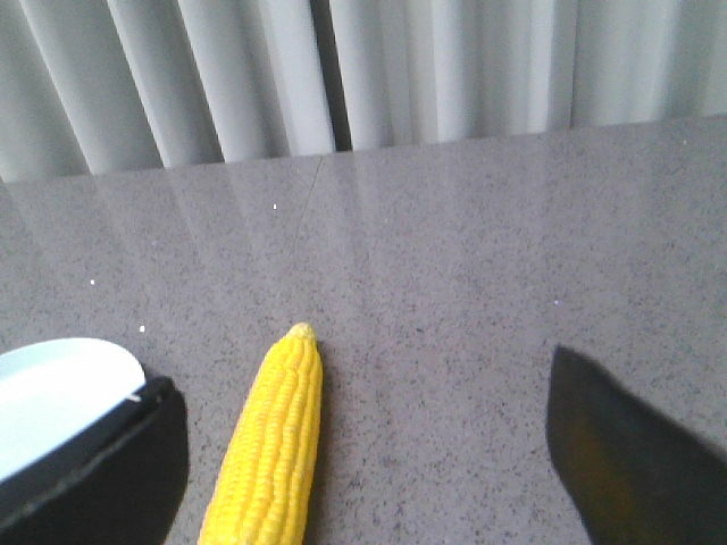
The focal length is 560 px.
(1) In terms of depth, which comes first from the camera: pixel (721, 367) or pixel (485, 147)?
Solution: pixel (721, 367)
(2) How far from the camera would you say pixel (83, 151) is? [centimetres]
Solution: 76.1
(3) Are the camera and pixel (334, 26) separated by more than 100 centimetres?
Solution: No.
(4) Now find how far pixel (119, 296) is from pixel (485, 147). [centimetres]
Solution: 44.3
(5) Give the depth of pixel (448, 45) relative to the camera. [centimetres]
Solution: 65.7
(6) Next, the distance between pixel (721, 367) and pixel (334, 26). [centimetres]
Solution: 52.4
(7) pixel (119, 296) further than 100 centimetres from cam
Solution: No.
(8) How much distance separates the camera from pixel (507, 385)? [centimetres]
Solution: 37.2
